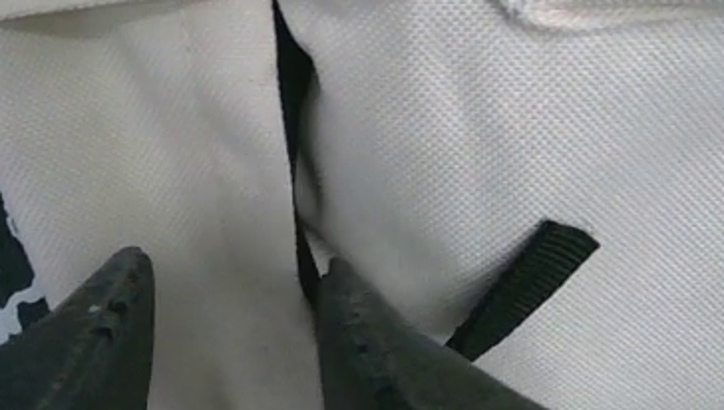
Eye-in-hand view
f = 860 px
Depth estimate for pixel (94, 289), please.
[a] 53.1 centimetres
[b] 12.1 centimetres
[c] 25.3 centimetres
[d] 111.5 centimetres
b
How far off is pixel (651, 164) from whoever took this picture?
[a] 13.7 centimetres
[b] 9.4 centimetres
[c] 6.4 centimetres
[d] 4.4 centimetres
a
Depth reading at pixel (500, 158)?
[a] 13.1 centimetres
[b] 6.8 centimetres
a
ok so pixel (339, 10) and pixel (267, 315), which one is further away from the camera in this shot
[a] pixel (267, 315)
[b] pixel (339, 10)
a
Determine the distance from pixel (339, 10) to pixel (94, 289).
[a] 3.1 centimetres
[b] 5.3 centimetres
b
